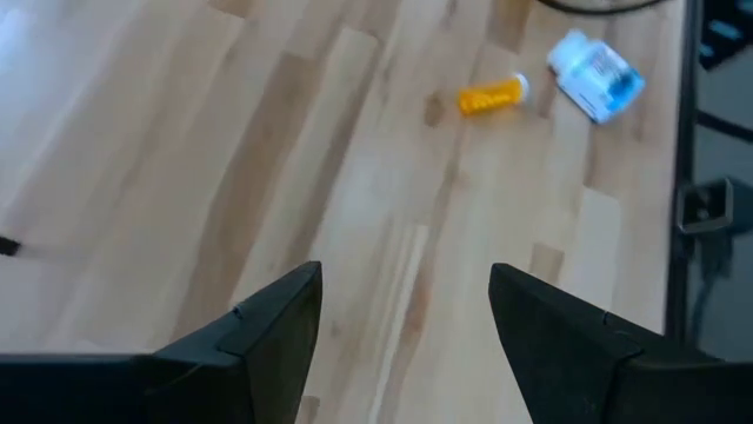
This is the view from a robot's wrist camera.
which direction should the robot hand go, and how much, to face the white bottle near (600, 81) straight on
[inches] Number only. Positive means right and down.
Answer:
[+7.7, -2.0]
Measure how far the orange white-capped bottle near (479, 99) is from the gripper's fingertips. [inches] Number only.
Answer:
11.2
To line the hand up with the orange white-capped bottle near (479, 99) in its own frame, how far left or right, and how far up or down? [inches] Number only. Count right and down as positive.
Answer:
[+3.2, -1.4]
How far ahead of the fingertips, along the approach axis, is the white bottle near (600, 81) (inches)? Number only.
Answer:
10.8
